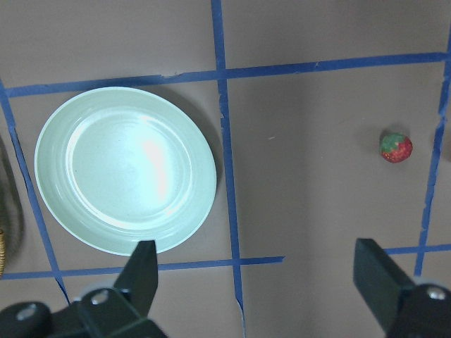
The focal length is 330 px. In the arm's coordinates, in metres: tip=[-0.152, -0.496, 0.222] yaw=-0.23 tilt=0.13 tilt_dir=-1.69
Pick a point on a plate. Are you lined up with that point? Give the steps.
Plate: at (125, 172)
Where the gripper would land: (242, 138)
Error right in the picture ~ -0.134 m
Error up in the picture ~ -0.036 m
Picture right, in the arm's axes = (cos(yaw), sin(yaw)) = (cos(-0.23), sin(-0.23)) = (0.974, -0.228)
Picture up, in the arm's axes = (-sin(yaw), cos(yaw)) = (0.228, 0.974)
Move = error right * picture right + error up * picture up = -0.134 * (0.974, -0.228) + (-0.036) * (0.228, 0.974) = (-0.139, -0.005) m
New position = tip + move = (-0.152, -0.496) + (-0.139, -0.005) = (-0.291, -0.501) m
Distance to move = sqrt((-0.139)**2 + (-0.005)**2) = 0.139 m
Lined up (within 0.02 m)? 0.139 >= 0.02, so no
